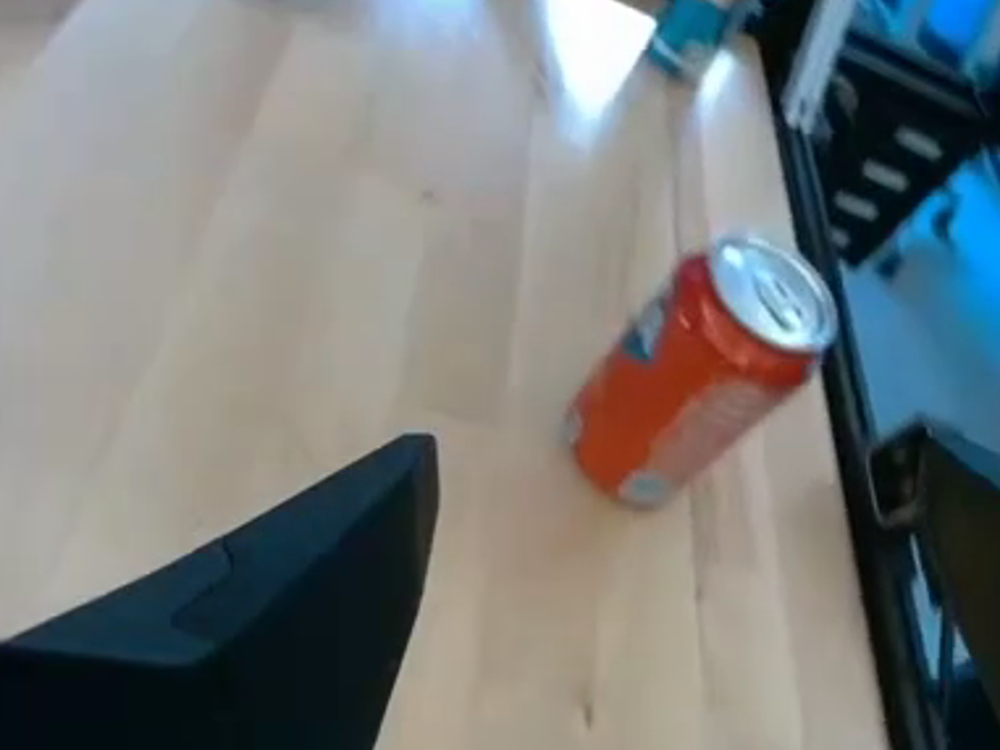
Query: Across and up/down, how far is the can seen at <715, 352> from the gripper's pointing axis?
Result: It's 3 centimeters to the right and 6 centimeters down in the gripper's frame.
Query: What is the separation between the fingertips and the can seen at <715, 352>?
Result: 19 centimeters away.
